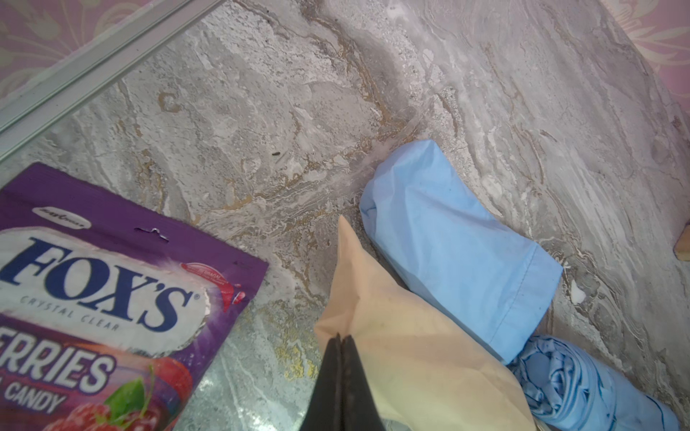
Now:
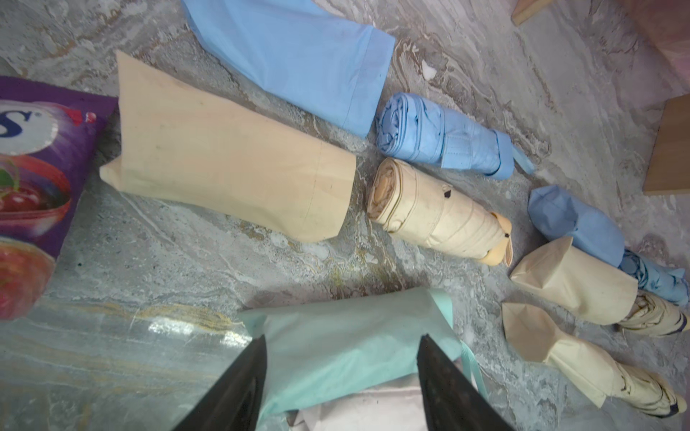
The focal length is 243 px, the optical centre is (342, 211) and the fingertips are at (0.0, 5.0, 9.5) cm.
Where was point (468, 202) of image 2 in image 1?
out of view
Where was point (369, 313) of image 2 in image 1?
out of view
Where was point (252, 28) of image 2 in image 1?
[422, 229]
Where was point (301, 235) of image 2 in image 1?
out of view
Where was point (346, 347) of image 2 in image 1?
out of view
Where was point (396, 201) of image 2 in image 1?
out of view
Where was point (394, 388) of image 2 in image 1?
out of view
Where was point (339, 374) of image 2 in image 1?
out of view
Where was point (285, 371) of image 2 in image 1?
out of view
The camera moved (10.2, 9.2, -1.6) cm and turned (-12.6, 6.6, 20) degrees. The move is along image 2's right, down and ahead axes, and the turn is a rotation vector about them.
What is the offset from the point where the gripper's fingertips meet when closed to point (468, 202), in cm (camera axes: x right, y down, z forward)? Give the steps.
Same point in image 1: out of view, so can't triangulate
Estimated depth ≈ 23.3 cm
Right of the camera = (x - centre x) × depth / focal length = (468 - 342) × 23.3 / 243 = 12.1 cm
Down from the camera = (y - centre y) × depth / focal length = (202 - 211) × 23.3 / 243 = -0.9 cm
Offset = (right, down, depth) - fingertips = (12.1, -0.9, 23.3) - (0.0, 5.0, 9.5) = (12.1, -5.9, 13.8) cm
Between the fingers? no
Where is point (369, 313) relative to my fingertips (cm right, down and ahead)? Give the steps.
Same point in image 1: out of view, so can't triangulate
Estimated depth ≈ 19.9 cm
Right of the camera ≈ 2.2 cm
Down from the camera ≈ 7.8 cm
Offset = (right, down, depth) - fingertips = (2.2, 7.8, 19.9) - (0.0, 5.0, 9.5) = (2.2, 2.8, 10.4) cm
Between the fingers? no
